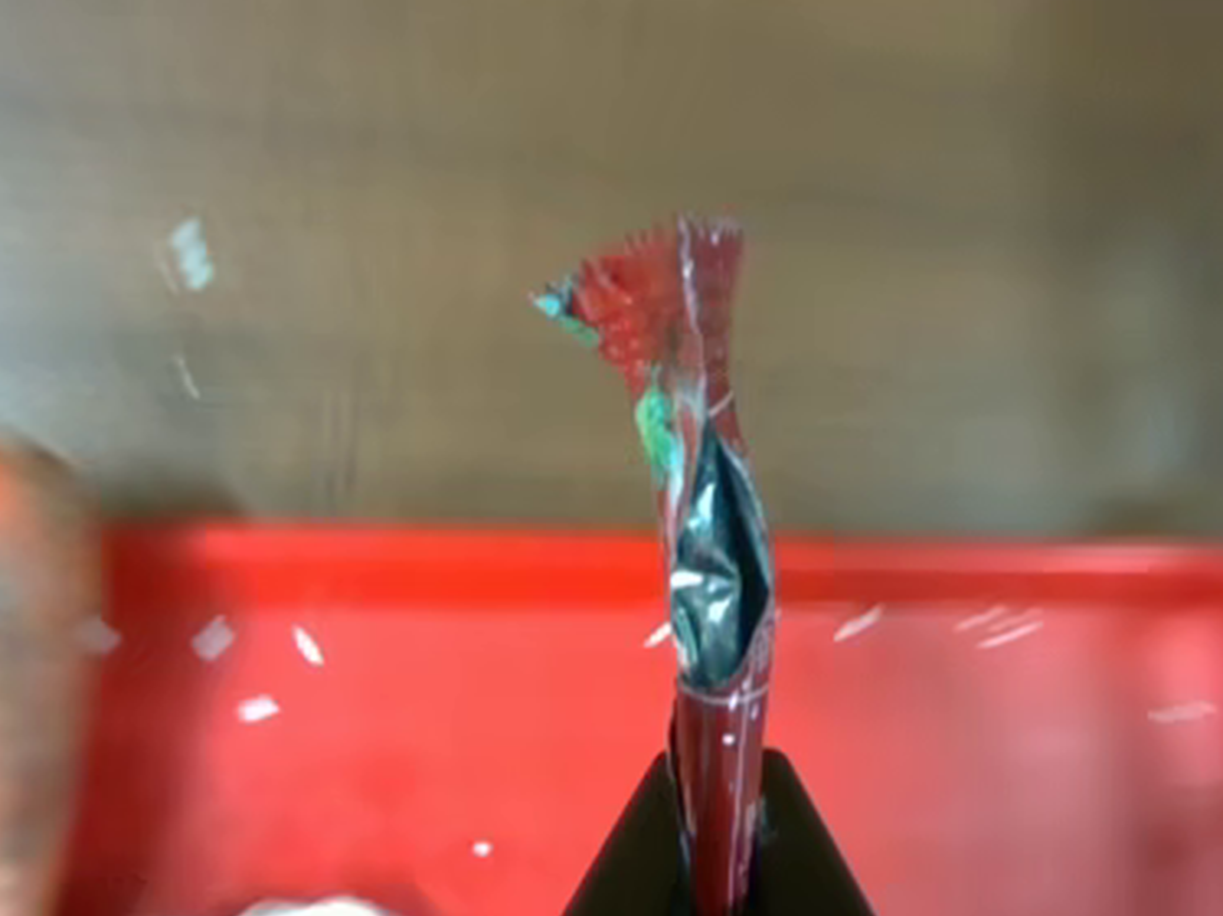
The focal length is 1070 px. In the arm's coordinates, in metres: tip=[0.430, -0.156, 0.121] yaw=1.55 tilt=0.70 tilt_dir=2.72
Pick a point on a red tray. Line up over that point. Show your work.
Red tray: pixel (1090, 734)
Going straight down, the gripper lands at: (528, 703)
Offset right in the picture ≈ 0.135 m
Offset up in the picture ≈ -0.009 m
Picture right, in the arm's axes = (cos(yaw), sin(yaw)) = (cos(1.55), sin(1.55)) = (0.021, 1.000)
Picture up, in the arm's axes = (-sin(yaw), cos(yaw)) = (-1.000, 0.021)
Move = offset right · picture right + offset up · picture up = 0.135 · (0.021, 1.000) + (-0.009) · (-1.000, 0.021) = (0.012, 0.135) m
Target = tip + move = (0.430, -0.156) + (0.012, 0.135) = (0.442, -0.021) m
Length of the move = √(0.012² + 0.135²) = 0.136 m
Already lined up (within 0.02 m)? 0.136 ≥ 0.02, so no
